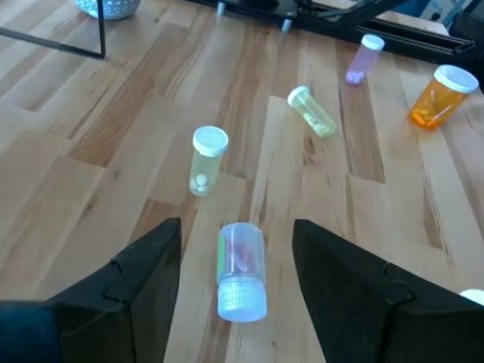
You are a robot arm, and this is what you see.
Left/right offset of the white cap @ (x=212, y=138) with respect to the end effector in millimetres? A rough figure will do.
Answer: Left: 11 mm
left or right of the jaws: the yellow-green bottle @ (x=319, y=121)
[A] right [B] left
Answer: A
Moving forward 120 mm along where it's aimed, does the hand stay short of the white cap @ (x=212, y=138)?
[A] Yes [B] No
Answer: A
